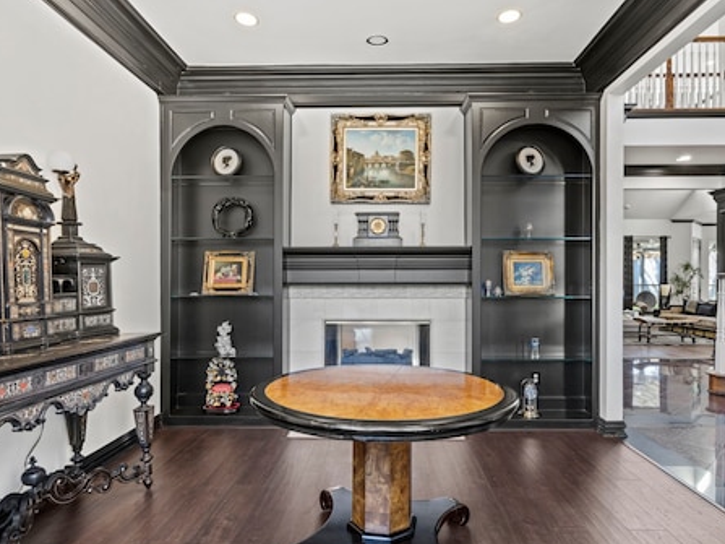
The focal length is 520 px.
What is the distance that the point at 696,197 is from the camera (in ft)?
39.5

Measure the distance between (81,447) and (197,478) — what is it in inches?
26.7

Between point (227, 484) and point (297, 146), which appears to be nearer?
point (227, 484)

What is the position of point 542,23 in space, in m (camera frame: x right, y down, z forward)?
(1.20, -1.65, 3.50)

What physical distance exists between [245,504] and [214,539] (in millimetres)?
387

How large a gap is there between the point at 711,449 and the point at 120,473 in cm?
386

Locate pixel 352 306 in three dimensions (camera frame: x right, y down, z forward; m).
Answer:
(-0.08, 0.29, 4.42)

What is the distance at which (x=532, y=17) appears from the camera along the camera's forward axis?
3.42 meters

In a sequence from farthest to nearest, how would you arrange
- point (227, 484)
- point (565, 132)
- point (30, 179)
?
point (565, 132) → point (227, 484) → point (30, 179)

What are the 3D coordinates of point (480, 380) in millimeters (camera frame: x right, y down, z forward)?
(579, 531, 2527)

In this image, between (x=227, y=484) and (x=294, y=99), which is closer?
(x=227, y=484)

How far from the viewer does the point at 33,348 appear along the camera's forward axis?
229cm

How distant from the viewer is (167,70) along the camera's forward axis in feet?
13.5

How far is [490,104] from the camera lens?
4.16 meters

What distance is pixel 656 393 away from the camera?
5467 mm

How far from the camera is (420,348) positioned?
14.5 ft

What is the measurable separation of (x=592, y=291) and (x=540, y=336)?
591 millimetres

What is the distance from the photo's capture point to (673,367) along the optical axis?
7.07 meters

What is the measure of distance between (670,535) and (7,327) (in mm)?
3034

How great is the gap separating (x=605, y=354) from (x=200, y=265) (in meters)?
3.36

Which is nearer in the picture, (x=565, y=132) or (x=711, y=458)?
(x=711, y=458)

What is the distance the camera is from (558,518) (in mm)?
2530

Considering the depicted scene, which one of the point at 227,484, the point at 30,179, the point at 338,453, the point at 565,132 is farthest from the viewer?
the point at 565,132
